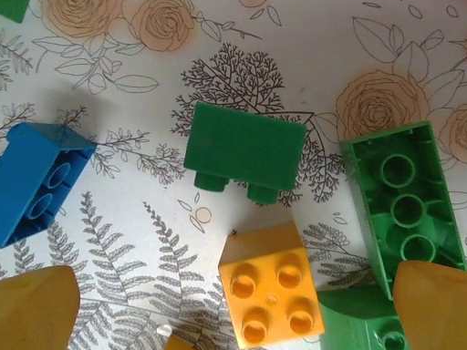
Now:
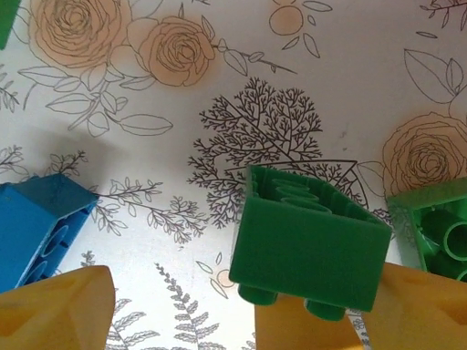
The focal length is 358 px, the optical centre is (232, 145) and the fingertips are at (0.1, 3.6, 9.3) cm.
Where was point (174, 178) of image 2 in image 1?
[159, 128]
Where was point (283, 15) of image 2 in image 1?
out of view
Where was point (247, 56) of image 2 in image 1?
[221, 25]
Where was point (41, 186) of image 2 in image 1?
[48, 128]
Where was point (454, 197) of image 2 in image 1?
[386, 132]
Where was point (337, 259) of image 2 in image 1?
[265, 150]
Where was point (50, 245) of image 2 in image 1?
[54, 178]
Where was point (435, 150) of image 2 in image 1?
[381, 103]
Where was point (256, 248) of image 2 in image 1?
[203, 142]
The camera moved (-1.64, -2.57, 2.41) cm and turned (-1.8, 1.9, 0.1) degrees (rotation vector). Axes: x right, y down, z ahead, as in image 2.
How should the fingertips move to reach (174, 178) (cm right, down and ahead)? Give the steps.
In image 1: (159, 128)
Lens distortion: small
Corrected for the turn = (159, 128) rotated by (1.8, -1.9, -0.1) degrees = (146, 117)
Shift in y = 117 - 178 = -61 px
Pixels from centre = 117 - 145 = -28 px
Depth = (focal length * move down - pixels from centre * move ahead) / shift = (358 * (-2.57) - (-28) * 2.41) / (-61) = (-920.06 - (-67.48)) / (-61) = -852.58 / (-61) = 14.0 cm
Right of the camera = (x - centre x) * depth / focal length = (174 - 232) * 14.0 / 358 = -2.3 cm
Down from the camera = (y - centre y) * depth / focal length = (178 - 145) * 14.0 / 358 = 1.3 cm
Offset = (right, down, depth) - fingertips = (-2.3, 1.3, 14.0) - (0.1, 3.6, 9.3) = (-2.4, -2.3, 4.7) cm
Between the fingers? no
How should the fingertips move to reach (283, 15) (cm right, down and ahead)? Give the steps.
In image 1: out of view, so can't triangulate
Depth by eye ~ 13.4 cm
Right of the camera = (x - centre x) * depth / focal length = (283 - 232) * 13.4 / 358 = 1.9 cm
Down from the camera = (y - centre y) * depth / focal length = (15 - 145) * 13.4 / 358 = -4.9 cm
Offset = (right, down, depth) - fingertips = (1.9, -4.9, 13.4) - (0.1, 3.6, 9.3) = (1.8, -8.5, 4.1) cm
Between the fingers? no
